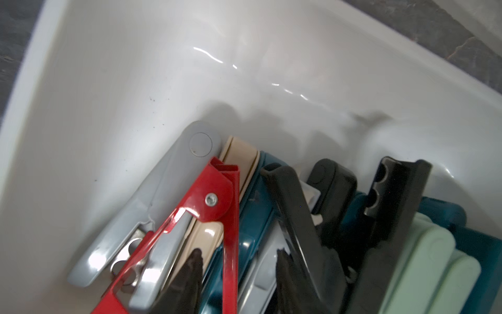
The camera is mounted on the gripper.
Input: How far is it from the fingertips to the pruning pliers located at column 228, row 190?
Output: Around 0.035 m, I'd say.
